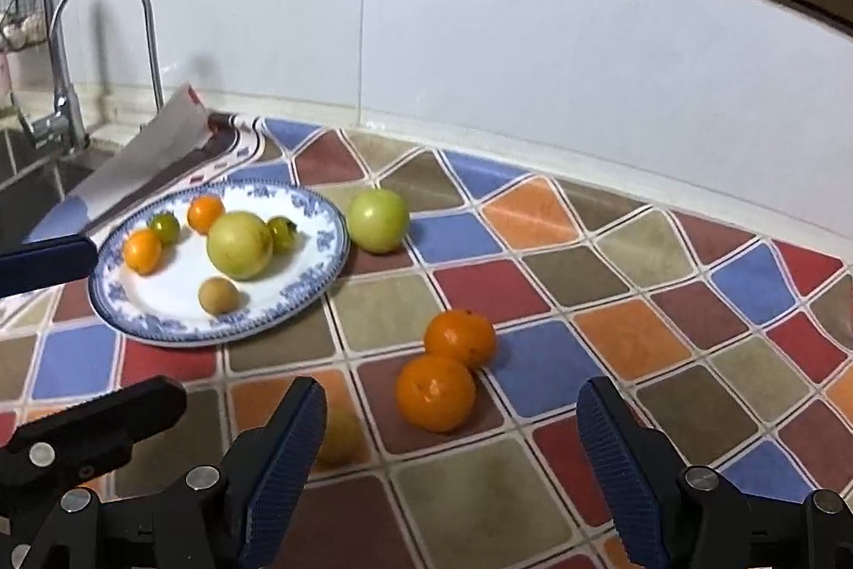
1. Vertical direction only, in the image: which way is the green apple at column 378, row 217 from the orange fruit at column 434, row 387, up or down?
Up
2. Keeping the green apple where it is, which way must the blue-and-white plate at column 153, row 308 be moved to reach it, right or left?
Right
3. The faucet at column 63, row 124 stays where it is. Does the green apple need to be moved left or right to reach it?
Left
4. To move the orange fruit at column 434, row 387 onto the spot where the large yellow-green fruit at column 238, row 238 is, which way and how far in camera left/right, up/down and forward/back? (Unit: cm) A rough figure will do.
Left: 14 cm, up: 8 cm, forward: 7 cm
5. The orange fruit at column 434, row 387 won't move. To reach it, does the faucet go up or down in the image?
Down
